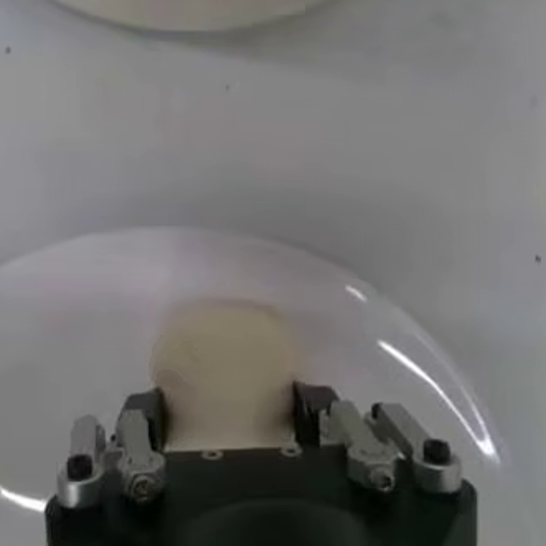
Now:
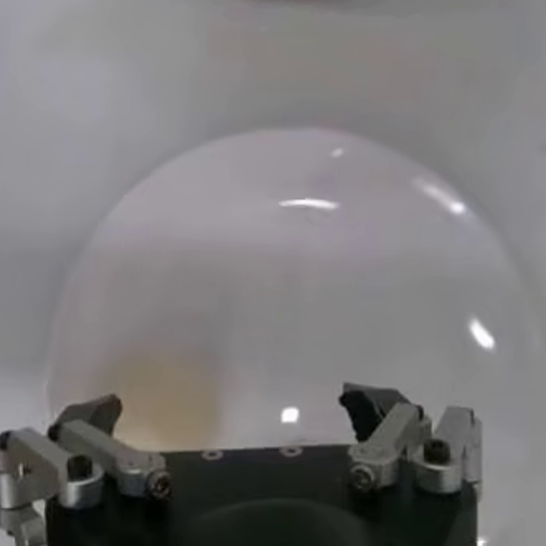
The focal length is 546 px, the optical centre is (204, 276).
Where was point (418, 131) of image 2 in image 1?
[369, 216]
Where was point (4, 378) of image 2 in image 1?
out of view
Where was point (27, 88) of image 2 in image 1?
out of view
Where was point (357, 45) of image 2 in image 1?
[287, 97]
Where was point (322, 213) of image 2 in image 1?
hidden
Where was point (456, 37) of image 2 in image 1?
[418, 92]
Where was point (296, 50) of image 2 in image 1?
[202, 100]
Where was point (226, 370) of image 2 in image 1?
out of view
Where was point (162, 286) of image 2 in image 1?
out of view
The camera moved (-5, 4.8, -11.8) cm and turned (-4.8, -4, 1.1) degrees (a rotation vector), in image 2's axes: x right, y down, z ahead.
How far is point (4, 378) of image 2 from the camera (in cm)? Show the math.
In image 1: out of view, so can't triangulate
Estimated depth ≈ 35.6 cm
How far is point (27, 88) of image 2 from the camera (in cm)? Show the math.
In image 1: out of view, so can't triangulate
Estimated depth ≈ 37.2 cm
